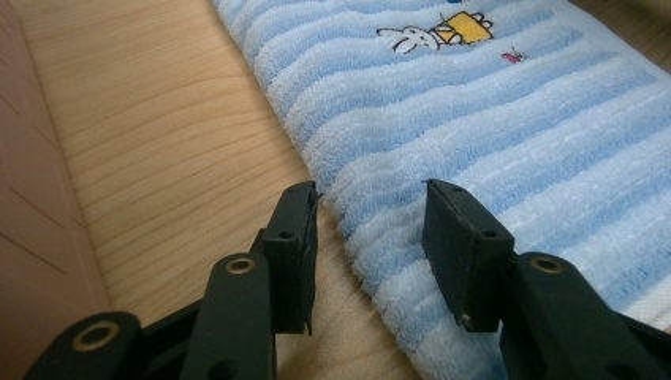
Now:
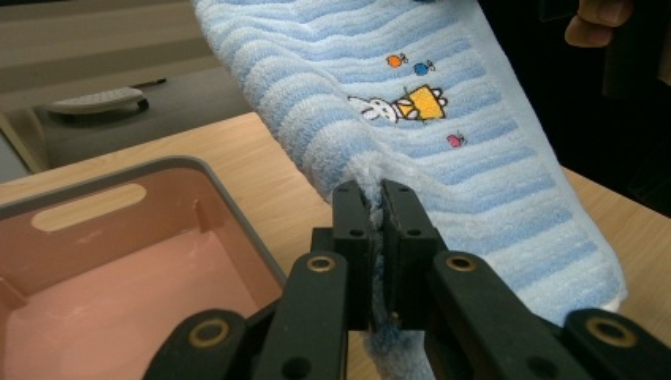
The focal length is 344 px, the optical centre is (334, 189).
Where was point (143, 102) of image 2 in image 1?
out of view
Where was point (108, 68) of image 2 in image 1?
out of view
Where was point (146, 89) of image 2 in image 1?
out of view
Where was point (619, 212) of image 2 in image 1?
out of view
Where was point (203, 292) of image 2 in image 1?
out of view
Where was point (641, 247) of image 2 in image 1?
out of view
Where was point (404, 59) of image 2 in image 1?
out of view
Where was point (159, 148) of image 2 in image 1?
out of view
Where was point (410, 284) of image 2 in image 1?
on the gripper
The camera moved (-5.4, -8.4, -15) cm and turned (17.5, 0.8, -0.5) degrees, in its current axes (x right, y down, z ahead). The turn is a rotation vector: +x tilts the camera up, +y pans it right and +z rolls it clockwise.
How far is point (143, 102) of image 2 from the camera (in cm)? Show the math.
In image 1: out of view, so can't triangulate
Estimated depth ≈ 172.5 cm
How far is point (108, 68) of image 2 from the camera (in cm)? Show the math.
In image 1: out of view, so can't triangulate
Estimated depth ≈ 119.8 cm
